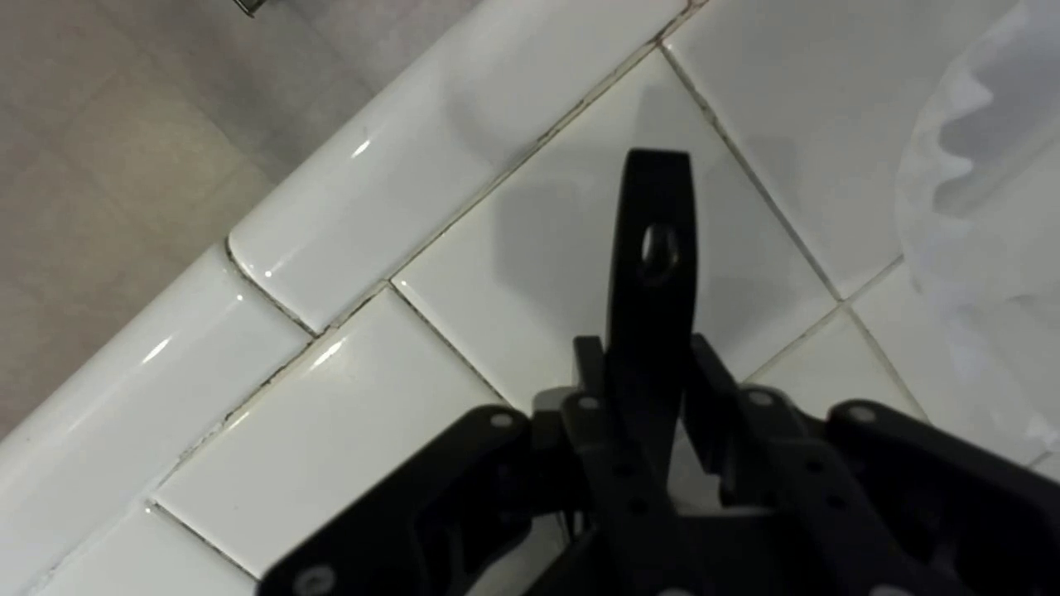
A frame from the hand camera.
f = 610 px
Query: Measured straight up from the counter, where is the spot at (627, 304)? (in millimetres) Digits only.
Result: 48
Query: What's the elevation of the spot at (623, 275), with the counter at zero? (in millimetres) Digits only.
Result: 46
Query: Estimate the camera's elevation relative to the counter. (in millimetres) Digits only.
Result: 190
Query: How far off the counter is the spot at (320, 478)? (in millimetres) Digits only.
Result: 0
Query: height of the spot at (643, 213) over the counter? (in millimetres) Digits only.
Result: 42
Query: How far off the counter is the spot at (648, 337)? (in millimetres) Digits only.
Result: 49
